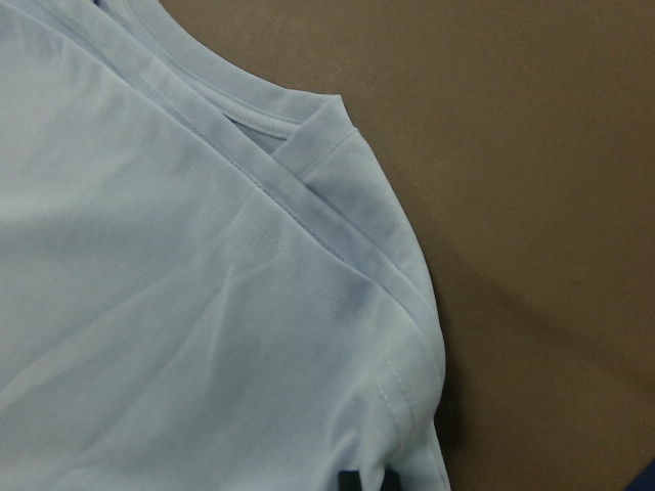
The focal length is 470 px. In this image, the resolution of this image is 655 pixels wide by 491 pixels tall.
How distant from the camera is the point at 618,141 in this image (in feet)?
0.582

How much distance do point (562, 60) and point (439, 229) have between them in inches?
3.35

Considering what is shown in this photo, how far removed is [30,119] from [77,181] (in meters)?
0.056

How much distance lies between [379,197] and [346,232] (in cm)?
2.0

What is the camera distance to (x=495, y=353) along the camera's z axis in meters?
0.170

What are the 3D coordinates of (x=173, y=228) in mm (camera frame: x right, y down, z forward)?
(-71, -7, 216)

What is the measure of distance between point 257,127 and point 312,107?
2.7 cm

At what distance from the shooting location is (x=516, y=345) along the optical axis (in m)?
0.169

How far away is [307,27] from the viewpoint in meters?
0.226

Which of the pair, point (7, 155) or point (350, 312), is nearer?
point (350, 312)

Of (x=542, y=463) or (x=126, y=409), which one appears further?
(x=126, y=409)

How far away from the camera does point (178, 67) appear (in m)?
0.240

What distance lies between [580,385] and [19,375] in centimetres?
23.8

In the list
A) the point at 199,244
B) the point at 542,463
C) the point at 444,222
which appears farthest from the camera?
the point at 199,244

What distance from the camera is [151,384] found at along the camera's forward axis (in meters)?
0.201

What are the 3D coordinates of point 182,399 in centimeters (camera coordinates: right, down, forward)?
(-6.0, 6.4, 19.6)

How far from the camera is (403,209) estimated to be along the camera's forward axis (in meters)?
0.192

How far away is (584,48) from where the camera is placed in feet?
0.620

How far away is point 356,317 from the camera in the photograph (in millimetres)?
185

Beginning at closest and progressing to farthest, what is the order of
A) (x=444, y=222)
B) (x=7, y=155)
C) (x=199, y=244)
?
1. (x=444, y=222)
2. (x=199, y=244)
3. (x=7, y=155)

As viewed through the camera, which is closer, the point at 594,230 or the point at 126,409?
the point at 594,230

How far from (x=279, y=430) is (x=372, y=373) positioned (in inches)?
1.72

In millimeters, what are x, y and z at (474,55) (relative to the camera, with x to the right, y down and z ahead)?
(62, -80, 201)
